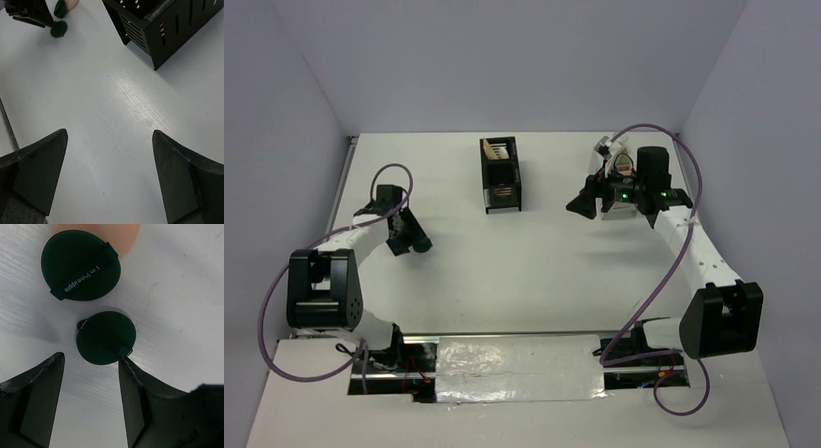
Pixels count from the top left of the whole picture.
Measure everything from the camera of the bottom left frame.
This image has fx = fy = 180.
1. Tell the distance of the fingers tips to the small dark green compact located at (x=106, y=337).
About 0.024 meters straight-line.
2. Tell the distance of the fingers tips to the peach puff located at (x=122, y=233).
About 0.093 meters straight-line.
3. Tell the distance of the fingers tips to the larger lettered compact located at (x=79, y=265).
About 0.071 meters straight-line.
